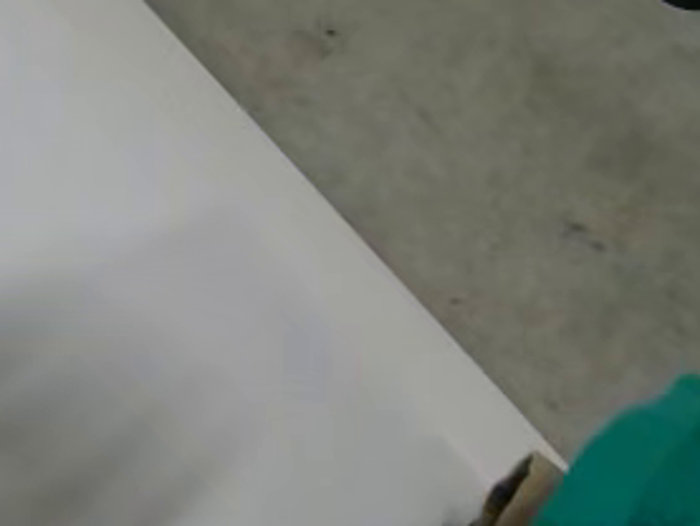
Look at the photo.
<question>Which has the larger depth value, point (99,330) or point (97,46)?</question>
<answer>point (97,46)</answer>
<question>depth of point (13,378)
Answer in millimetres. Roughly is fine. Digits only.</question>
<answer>276</answer>
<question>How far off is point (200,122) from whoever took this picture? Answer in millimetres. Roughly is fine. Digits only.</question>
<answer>580</answer>
